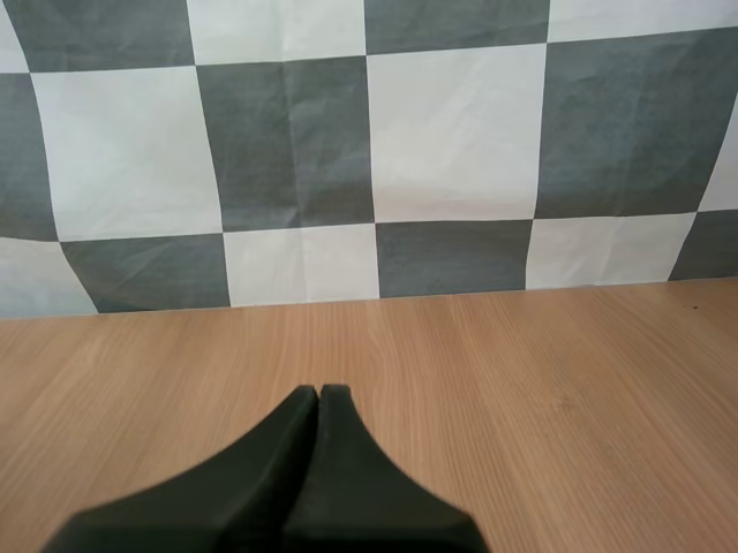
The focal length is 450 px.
Question: dist pixel x=597, y=212 to pixel x=178, y=199?
Options: 16.2 inches | 34.5 inches | 156.3 inches | 73.4 inches
Answer: 16.2 inches

Question: Pixel x=611, y=23 or pixel x=702, y=307, farther from camera?
Options: pixel x=611, y=23 | pixel x=702, y=307
Answer: pixel x=702, y=307

Question: How far is pixel x=138, y=234 located from pixel x=702, y=307?
Options: 22.1 inches | 14.8 inches
Answer: 22.1 inches

Question: does pixel x=597, y=212 sit further than 30 inches away from the lens
Options: No | Yes
Answer: No

